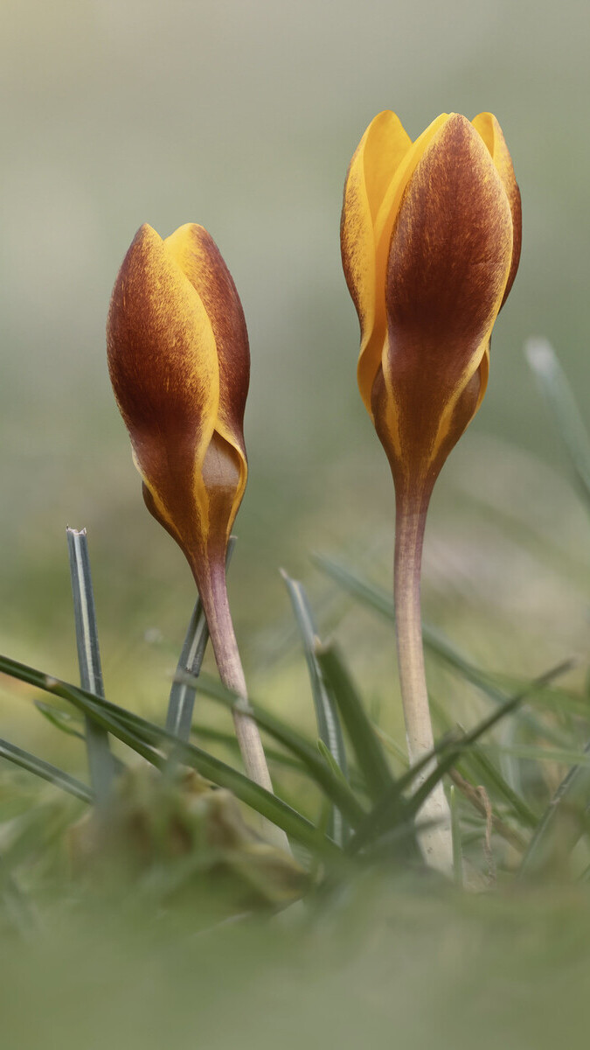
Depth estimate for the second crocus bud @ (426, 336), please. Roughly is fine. About 12 centimeters from the camera.
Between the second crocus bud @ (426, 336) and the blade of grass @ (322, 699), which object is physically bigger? Going with the second crocus bud.
